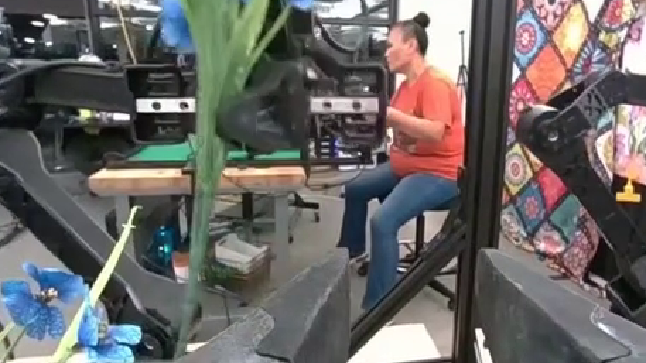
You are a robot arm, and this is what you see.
(1) Measure how far the spot at column 28, row 7 and the spot at column 617, row 287 are from each other.
(1) 4559 mm
(2) 6838 mm
(3) 3040 mm
Solution: 1
(2) Out of the spot at column 24, row 62 and the spot at column 576, row 40, which is closer in?
(1) the spot at column 576, row 40
(2) the spot at column 24, row 62
Solution: 2
(3) Is the spot at column 28, row 7 more remote from the camera than the spot at column 525, row 304?
(1) No
(2) Yes
Solution: 2
(4) Range to the spot at column 564, row 202?
(1) 4640 mm
(2) 3066 mm
Solution: 2
(5) What depth would a depth sensor at the camera report for the spot at column 226, row 105?
(1) 524 mm
(2) 257 mm
Solution: 2
(6) Say the depth of the spot at column 617, row 287.
(1) 973 mm
(2) 565 mm
Solution: 2
(7) how far is the spot at column 564, row 202 from the spot at column 226, row 105 in real life
(1) 11231 mm
(2) 20650 mm
(3) 3322 mm
(4) 6108 mm
Solution: 3
